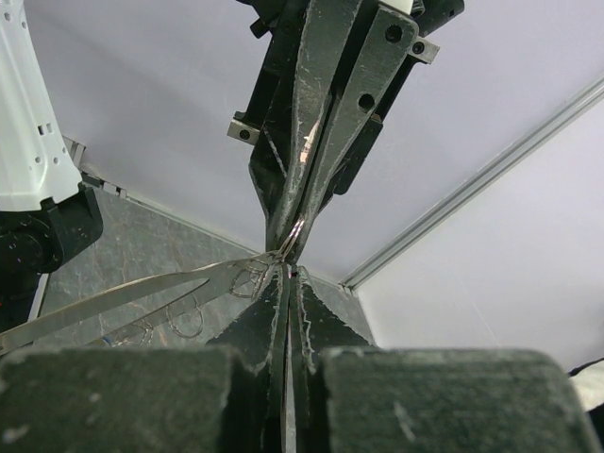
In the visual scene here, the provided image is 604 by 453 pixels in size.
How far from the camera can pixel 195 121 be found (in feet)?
2.299

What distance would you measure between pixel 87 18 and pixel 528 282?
87.7 cm

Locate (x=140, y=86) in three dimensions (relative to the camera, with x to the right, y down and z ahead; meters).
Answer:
(-0.256, -0.221, 0.638)

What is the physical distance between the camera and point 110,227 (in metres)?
0.614

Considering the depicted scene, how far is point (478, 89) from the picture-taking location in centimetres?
78.6

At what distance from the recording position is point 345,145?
0.610 feet

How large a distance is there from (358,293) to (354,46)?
947 millimetres

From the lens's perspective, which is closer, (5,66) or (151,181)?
(5,66)

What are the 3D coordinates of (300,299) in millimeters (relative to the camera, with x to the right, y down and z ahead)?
(0, 19, 108)

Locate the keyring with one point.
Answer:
(85, 311)

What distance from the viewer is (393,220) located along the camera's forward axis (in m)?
0.988

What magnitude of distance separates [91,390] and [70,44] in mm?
687

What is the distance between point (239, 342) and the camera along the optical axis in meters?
0.079

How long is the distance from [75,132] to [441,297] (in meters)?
0.798

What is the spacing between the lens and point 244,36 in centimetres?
62.2

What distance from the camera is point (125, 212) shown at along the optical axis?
660 mm

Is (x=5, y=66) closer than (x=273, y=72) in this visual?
No

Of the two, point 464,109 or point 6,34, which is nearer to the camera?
point 6,34
